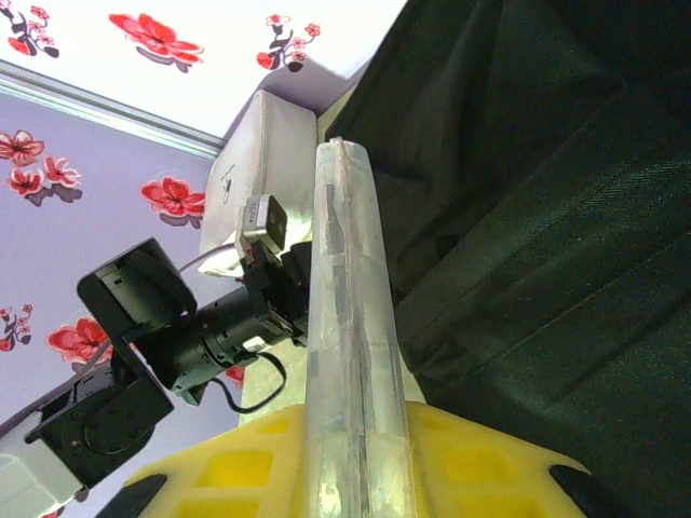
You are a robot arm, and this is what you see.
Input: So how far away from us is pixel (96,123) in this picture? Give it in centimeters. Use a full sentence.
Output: The z-distance from the camera to pixel (96,123) is 70.5 centimetres.
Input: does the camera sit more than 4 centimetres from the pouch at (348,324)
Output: yep
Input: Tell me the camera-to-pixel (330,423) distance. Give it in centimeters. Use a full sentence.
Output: The distance from the camera to pixel (330,423) is 6.9 centimetres.
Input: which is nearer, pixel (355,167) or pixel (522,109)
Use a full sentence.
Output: Between pixel (355,167) and pixel (522,109), the one that comes first in depth is pixel (355,167).
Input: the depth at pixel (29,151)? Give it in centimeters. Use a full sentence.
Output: Seen from the camera, pixel (29,151) lies at a depth of 64.5 centimetres.
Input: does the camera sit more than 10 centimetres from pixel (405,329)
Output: yep
